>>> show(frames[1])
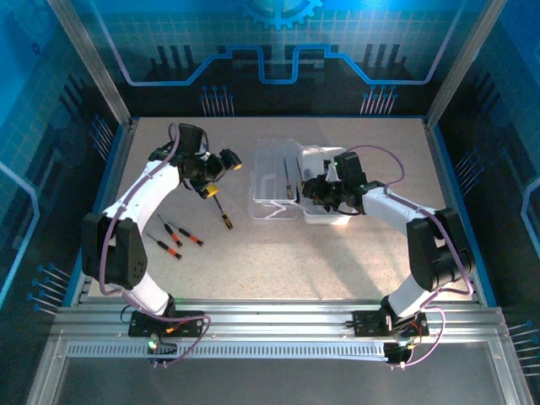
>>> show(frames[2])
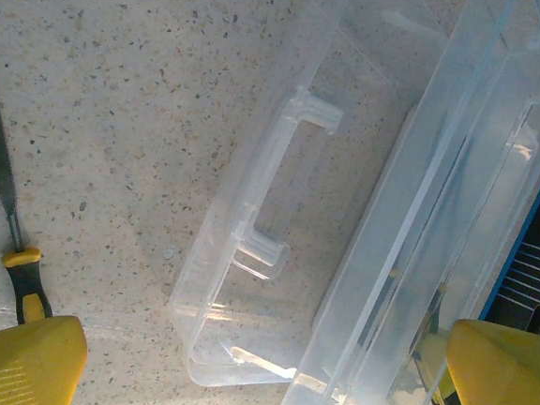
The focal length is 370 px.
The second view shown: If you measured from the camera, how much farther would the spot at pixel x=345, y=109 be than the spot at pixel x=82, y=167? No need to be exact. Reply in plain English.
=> The spot at pixel x=345, y=109 sits 4 inches further back.
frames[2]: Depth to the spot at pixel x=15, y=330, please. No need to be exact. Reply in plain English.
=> 3 inches from the camera.
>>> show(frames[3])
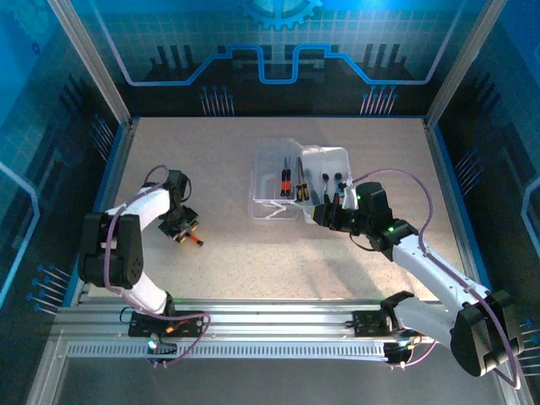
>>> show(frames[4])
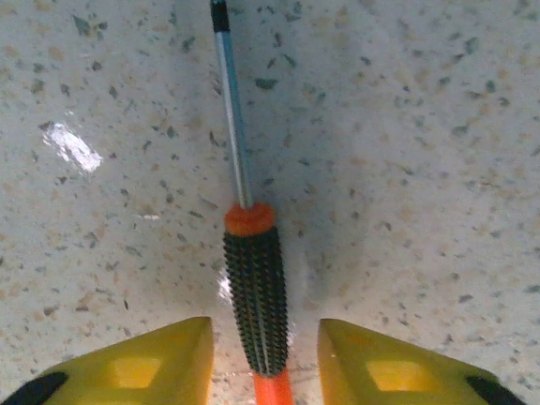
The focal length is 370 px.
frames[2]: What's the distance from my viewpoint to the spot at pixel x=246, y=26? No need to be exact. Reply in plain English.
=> 9 inches.
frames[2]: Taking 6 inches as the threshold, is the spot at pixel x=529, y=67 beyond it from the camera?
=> Yes
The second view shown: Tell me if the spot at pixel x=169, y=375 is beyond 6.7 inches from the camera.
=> Yes
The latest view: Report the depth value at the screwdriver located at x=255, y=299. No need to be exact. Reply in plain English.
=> Around 3 inches.
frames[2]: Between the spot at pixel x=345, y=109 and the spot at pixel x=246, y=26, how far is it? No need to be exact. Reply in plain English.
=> About 4 inches.
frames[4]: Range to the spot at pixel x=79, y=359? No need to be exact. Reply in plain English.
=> That's 3 inches.
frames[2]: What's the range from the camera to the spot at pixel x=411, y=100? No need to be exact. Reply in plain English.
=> 14 inches.
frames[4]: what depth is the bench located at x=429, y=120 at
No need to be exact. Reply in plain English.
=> It's about 3 inches away.
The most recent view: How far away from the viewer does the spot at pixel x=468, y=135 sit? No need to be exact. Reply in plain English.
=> Approximately 3 inches.
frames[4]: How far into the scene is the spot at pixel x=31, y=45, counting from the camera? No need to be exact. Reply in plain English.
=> About 3 inches from the camera.
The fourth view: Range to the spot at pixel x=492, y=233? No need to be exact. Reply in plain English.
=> Its depth is about 4 inches.
